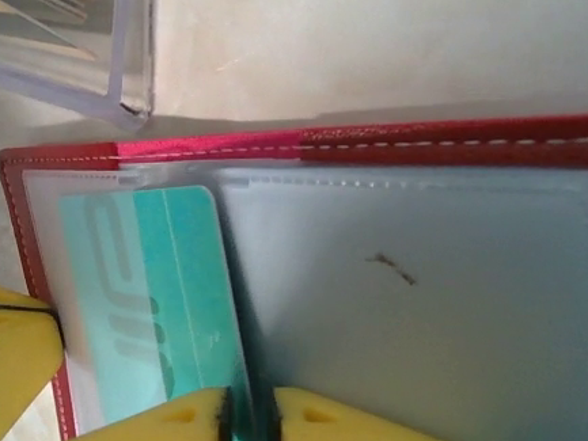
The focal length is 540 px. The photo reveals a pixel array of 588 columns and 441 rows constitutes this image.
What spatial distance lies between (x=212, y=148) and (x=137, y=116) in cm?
2.2

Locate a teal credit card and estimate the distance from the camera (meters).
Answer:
[154, 288], 0.103 meters

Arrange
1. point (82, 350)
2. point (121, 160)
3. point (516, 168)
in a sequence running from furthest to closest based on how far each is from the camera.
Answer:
point (82, 350) → point (121, 160) → point (516, 168)

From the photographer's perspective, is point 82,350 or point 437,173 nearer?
point 437,173

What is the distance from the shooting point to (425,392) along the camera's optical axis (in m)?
0.074

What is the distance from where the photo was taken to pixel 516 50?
0.063m

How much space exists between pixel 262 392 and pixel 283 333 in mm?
14

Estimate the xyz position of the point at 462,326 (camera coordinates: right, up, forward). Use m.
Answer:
(0.021, -0.013, 0.069)

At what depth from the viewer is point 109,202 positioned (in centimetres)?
10.7

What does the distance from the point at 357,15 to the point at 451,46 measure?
0.014 m

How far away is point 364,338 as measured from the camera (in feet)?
0.260

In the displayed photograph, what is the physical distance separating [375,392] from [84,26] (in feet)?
0.267

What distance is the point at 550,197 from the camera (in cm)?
6.0

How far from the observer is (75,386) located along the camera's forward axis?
14.1 centimetres

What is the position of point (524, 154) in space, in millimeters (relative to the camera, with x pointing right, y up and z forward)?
(26, 8, 63)

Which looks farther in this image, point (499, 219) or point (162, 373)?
point (162, 373)

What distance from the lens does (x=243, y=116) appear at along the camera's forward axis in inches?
3.54

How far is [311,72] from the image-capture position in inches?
3.14
